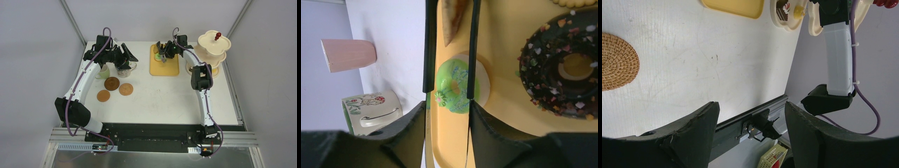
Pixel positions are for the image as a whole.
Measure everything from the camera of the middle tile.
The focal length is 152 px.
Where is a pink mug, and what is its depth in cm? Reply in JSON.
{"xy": [348, 55], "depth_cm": 37.1}
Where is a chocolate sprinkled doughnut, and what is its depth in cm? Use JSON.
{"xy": [562, 66], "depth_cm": 10.1}
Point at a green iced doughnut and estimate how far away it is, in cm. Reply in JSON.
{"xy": [455, 85], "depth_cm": 14.7}
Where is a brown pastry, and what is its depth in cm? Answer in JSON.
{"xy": [452, 17], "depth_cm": 15.6}
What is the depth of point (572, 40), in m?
0.082
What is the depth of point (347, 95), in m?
0.668
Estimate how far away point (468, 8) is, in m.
0.158
